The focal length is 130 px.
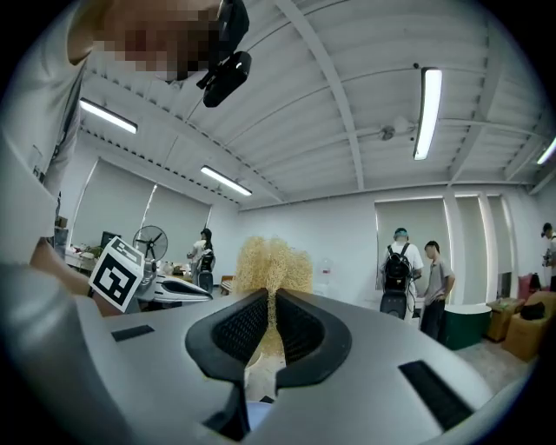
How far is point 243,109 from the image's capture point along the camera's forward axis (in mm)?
1197

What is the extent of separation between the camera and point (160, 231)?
81.77 inches

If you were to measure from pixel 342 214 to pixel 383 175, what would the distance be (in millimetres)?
1062

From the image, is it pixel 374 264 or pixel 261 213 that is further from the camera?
pixel 261 213

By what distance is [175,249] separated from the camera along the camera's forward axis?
2.750m

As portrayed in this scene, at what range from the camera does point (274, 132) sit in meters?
1.516

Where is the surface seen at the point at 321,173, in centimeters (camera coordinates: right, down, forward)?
(80.0, -90.7, 221.2)

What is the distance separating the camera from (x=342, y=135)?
1308mm

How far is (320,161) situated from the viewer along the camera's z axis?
1.928 metres

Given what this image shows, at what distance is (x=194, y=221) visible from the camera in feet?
10.354

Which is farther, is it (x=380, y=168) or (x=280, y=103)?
(x=380, y=168)

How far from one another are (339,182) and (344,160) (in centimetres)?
64.2

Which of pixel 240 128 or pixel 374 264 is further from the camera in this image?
pixel 374 264

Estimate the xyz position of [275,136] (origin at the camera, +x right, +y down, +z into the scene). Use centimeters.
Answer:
(-2.0, -117.8, 157.3)

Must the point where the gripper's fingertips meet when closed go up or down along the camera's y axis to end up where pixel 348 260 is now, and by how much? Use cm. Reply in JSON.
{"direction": "down", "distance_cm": 60.5}

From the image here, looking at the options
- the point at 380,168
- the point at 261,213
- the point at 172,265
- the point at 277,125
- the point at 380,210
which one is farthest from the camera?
the point at 261,213

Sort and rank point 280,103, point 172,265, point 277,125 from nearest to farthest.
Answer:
point 280,103, point 277,125, point 172,265

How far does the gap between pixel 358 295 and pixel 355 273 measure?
0.398m

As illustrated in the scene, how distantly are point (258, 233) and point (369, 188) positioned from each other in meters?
2.782

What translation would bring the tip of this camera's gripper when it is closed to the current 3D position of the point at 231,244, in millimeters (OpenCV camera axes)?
(-1409, 592, 3811)

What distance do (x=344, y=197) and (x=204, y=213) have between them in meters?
3.520

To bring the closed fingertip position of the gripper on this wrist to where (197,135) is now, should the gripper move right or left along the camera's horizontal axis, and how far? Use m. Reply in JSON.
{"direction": "left", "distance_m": 1.119}

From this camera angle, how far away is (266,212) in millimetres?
3571

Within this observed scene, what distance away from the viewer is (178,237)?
283.6 cm

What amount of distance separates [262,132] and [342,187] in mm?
1783

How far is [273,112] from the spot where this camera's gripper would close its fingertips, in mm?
1732

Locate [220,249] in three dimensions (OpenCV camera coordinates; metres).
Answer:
(-1.665, 0.735, 3.627)
